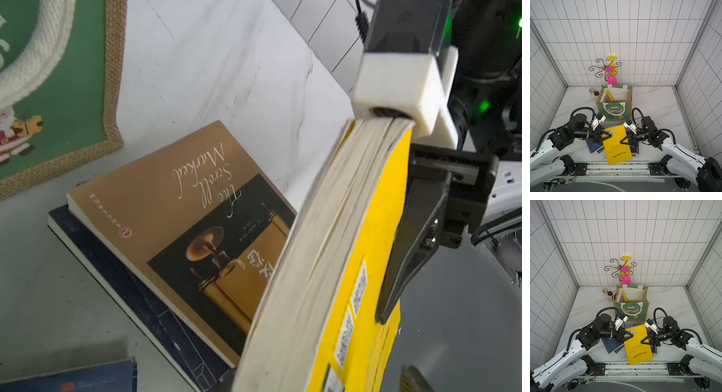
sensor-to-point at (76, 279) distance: 27.1 cm
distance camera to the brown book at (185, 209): 25.4 cm
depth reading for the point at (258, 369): 6.7 cm
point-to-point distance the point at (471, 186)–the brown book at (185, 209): 21.3 cm
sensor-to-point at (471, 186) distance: 15.5 cm
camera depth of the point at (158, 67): 41.1 cm
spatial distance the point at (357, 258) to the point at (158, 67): 40.0 cm
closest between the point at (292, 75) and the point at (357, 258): the point at (357, 258)
